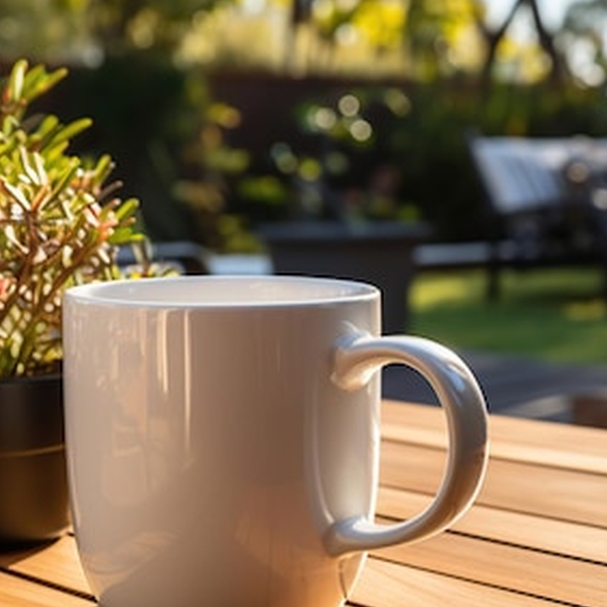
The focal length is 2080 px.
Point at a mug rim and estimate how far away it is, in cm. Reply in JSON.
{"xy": [250, 283], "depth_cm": 66.1}
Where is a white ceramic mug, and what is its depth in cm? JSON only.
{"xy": [242, 448], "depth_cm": 57.9}
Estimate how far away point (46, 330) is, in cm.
70.3
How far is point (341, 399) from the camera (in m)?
0.590
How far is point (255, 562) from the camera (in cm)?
58.8
